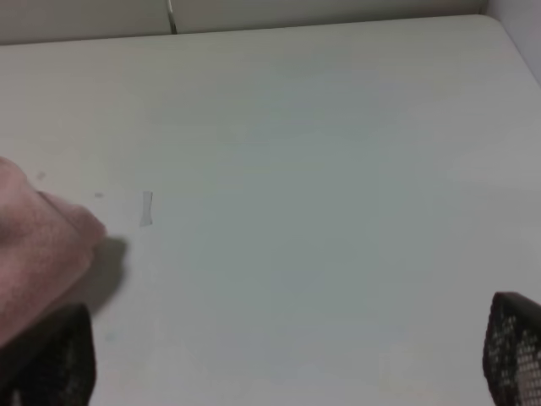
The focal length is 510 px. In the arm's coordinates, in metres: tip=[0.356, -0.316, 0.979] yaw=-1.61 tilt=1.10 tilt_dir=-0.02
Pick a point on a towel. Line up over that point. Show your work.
Towel: pixel (33, 244)
Where the gripper would land: below the image
Offset right in the image: about -0.169 m
Offset up in the image: about 0.152 m
Image right, in the arm's axes = (cos(yaw), sin(yaw)) = (cos(-1.61), sin(-1.61)) = (-0.039, -0.999)
Image up, in the arm's axes = (-sin(yaw), cos(yaw)) = (0.999, -0.039)
Move = offset right * image right + offset up * image up = -0.169 * (-0.039, -0.999) + 0.152 * (0.999, -0.039) = (0.158, 0.163) m
Target = tip + move = (0.356, -0.316) + (0.158, 0.163) = (0.514, -0.153) m
Length of the move = sqrt(0.158^2 + 0.163^2) = 0.227 m
Lined up to begin with (within 0.02 m)? 0.227 >= 0.02, so no
